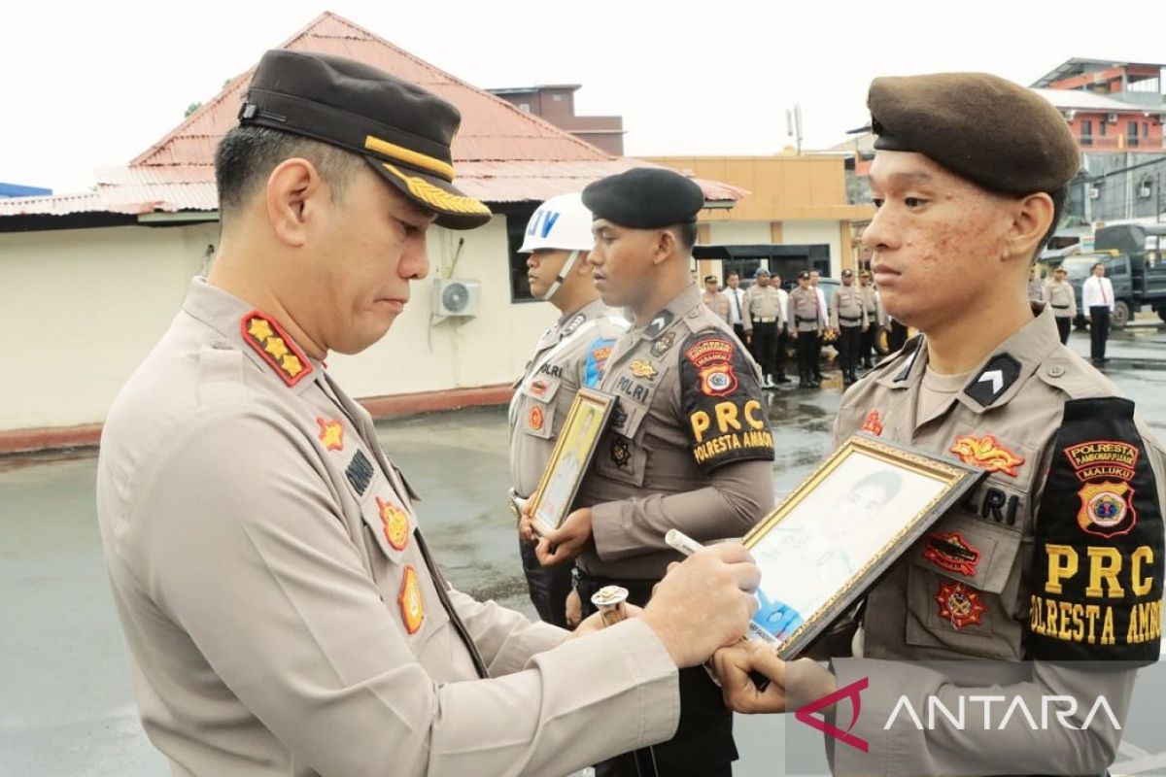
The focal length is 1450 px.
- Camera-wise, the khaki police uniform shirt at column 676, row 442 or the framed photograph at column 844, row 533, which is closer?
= framed photograph
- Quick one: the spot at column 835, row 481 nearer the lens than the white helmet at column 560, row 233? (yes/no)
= Yes
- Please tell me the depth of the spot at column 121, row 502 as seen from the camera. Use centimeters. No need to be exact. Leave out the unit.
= 139
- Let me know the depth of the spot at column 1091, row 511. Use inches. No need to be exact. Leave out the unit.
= 60
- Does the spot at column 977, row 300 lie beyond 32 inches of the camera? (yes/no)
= Yes
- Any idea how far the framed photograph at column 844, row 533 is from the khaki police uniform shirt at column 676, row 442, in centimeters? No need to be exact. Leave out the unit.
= 74
